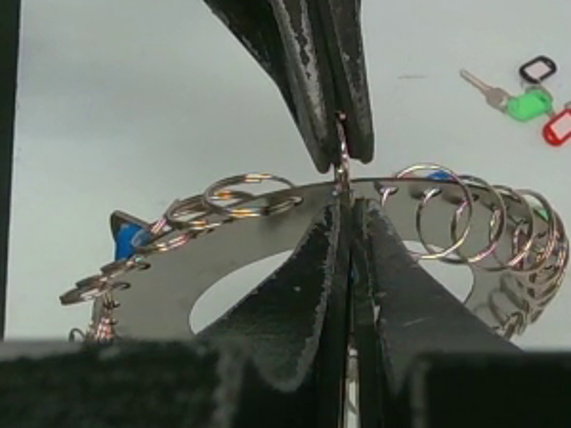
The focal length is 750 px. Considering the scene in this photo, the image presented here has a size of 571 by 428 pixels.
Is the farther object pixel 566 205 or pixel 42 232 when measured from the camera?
pixel 566 205

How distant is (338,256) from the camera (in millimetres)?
111

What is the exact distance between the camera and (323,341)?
0.271 ft

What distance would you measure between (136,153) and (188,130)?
0.04 meters

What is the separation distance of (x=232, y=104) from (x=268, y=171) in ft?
0.22

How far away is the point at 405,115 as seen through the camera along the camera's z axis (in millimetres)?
608

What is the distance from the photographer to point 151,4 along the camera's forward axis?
2.058 feet

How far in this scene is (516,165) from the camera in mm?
600

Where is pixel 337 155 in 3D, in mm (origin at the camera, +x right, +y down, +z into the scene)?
(12, -14, 176)

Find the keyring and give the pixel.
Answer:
(216, 268)

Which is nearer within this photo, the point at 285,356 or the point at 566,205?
the point at 285,356

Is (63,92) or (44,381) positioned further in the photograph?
(63,92)

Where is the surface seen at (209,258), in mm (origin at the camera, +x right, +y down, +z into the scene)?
(-19, 11, 196)

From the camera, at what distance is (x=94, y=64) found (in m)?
0.58

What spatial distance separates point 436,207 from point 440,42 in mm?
506

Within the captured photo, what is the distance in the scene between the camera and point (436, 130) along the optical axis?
60.5cm

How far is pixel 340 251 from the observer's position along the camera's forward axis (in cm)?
11.3

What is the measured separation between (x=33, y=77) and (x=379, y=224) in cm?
49.7
